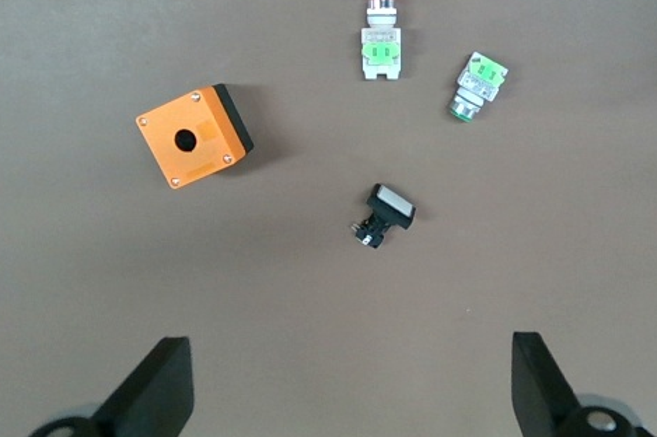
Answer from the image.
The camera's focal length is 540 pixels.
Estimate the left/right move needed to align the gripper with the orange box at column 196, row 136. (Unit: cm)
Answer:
left 17.0
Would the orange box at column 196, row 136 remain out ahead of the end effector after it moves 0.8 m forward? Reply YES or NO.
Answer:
NO
